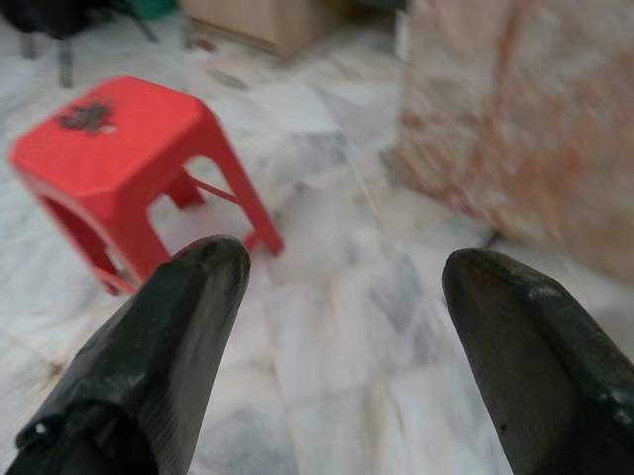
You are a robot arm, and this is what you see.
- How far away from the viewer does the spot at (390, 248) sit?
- Roughly 0.953 m from the viewpoint.
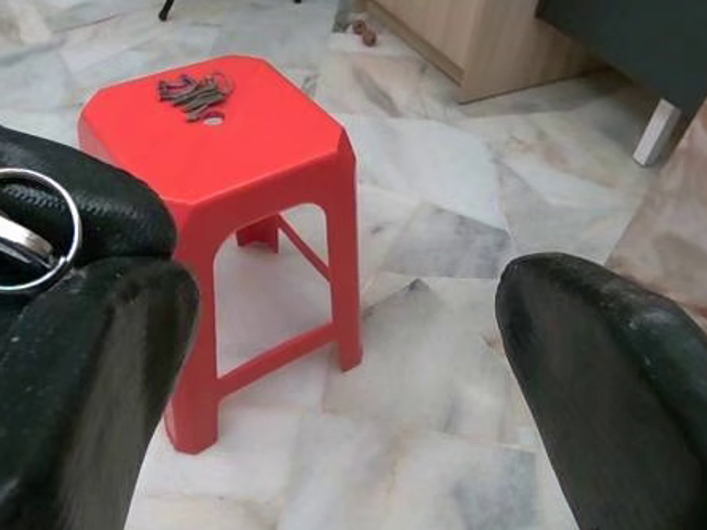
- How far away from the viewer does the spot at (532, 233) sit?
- Roughly 1.318 m from the viewpoint.
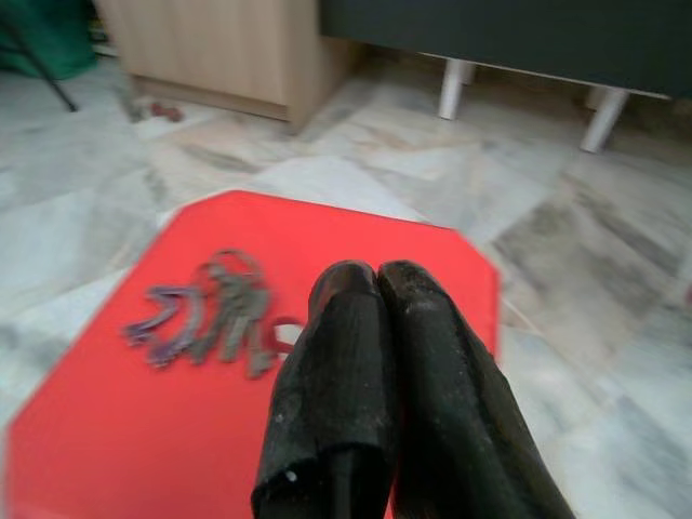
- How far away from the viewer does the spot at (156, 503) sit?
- Roughly 0.216 m from the viewpoint.
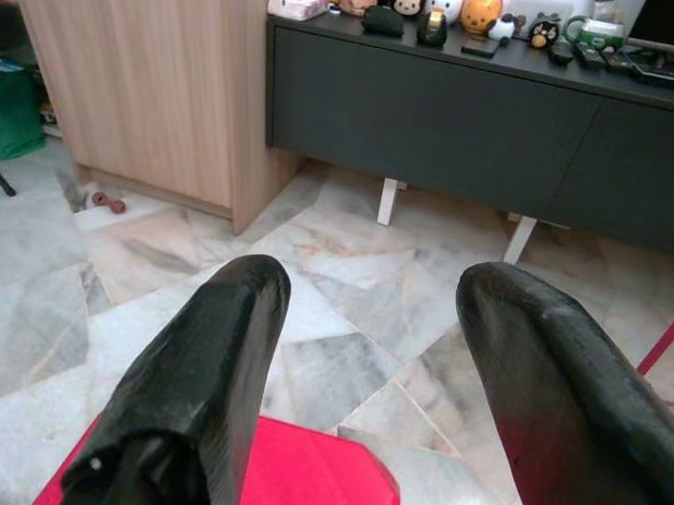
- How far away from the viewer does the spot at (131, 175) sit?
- Roughly 1.249 m from the viewpoint.
